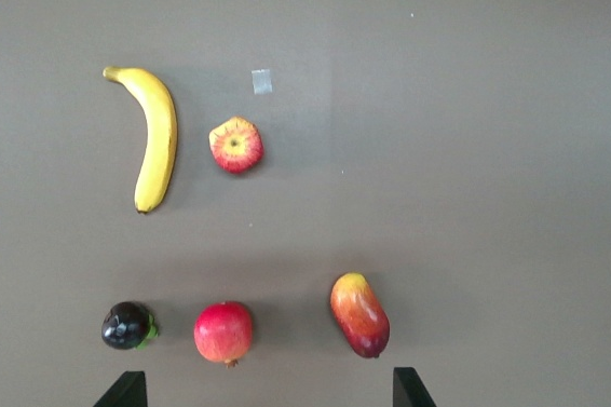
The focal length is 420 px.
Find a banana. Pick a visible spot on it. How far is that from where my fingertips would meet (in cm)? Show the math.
Where the fingertips would meet: at (272, 378), depth ≈ 16.4 cm
Banana: at (146, 86), depth ≈ 51.9 cm
Forward = object depth - fingertip depth = 51.9 - 16.4 = 35.5 cm
Right of the fingertips ≈ -18.0 cm
Down from the fingertips ≈ -22.9 cm
Straight-line distance = √(forward² + right² + down²) = √(35.5² + (-18.0)² + (-22.9)²) = 45.9 cm
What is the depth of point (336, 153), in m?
0.57
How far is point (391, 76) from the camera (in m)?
0.56
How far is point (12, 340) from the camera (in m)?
0.59
